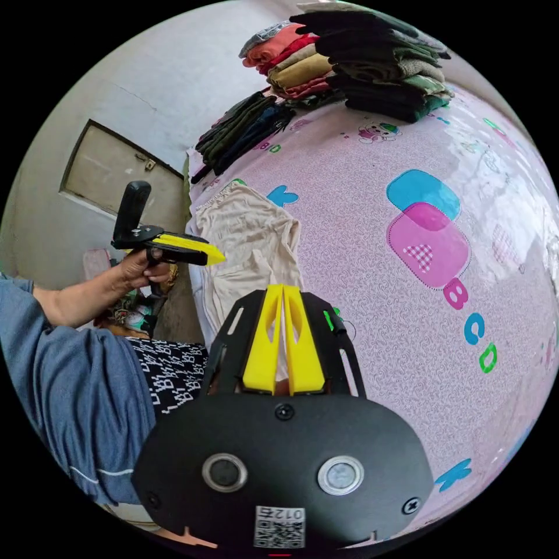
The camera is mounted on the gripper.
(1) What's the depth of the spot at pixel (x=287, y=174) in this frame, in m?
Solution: 0.445 m.
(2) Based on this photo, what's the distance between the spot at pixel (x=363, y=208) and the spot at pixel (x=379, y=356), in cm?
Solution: 28.7 cm.
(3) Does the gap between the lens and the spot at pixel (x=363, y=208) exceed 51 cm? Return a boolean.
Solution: False
